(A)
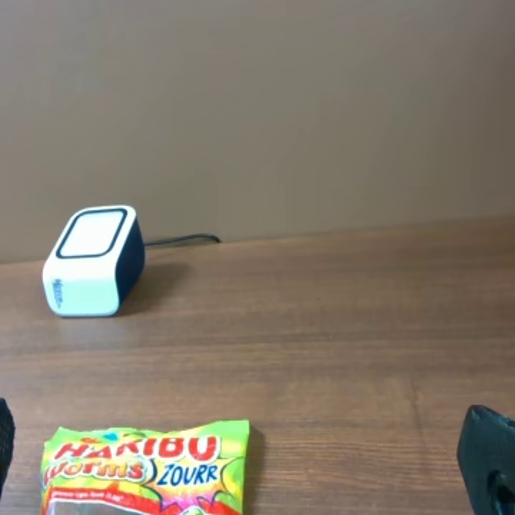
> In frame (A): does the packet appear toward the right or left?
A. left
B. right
A
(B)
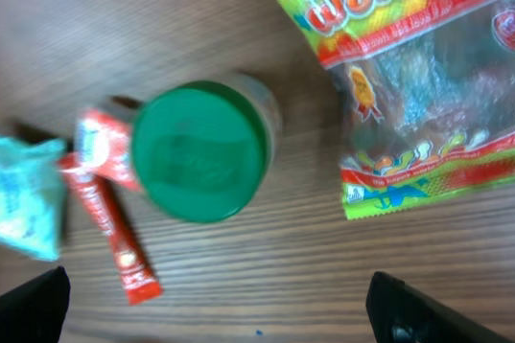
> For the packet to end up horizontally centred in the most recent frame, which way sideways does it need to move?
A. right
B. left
A
